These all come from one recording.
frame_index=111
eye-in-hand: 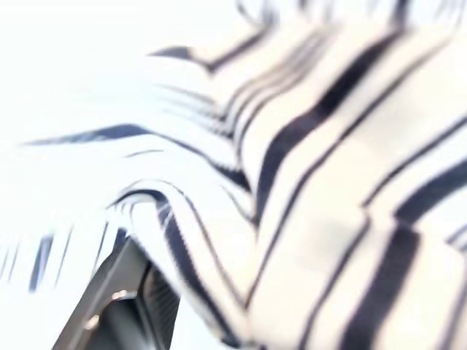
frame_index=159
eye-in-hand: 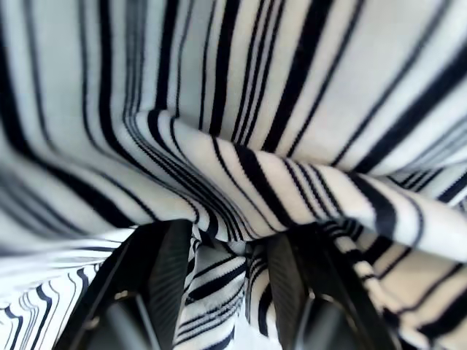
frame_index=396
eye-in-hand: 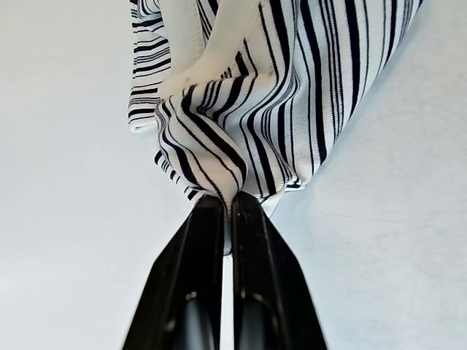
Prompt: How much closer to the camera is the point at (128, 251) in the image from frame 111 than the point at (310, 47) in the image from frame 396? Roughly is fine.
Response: 3 centimetres

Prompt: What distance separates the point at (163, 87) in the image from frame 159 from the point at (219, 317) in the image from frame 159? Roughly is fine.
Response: about 9 centimetres

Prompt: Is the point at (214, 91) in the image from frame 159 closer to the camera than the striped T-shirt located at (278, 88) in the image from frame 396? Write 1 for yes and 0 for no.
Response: 1

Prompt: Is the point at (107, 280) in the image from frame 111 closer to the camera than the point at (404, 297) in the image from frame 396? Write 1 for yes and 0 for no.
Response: 1

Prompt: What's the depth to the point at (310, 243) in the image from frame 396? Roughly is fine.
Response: about 12 centimetres

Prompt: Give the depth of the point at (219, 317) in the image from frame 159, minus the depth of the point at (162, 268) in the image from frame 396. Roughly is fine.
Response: 3 centimetres

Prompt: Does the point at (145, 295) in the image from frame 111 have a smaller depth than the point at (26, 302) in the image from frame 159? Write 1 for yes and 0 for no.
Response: 1

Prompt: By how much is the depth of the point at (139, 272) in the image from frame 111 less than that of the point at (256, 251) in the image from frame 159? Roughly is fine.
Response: 2 centimetres

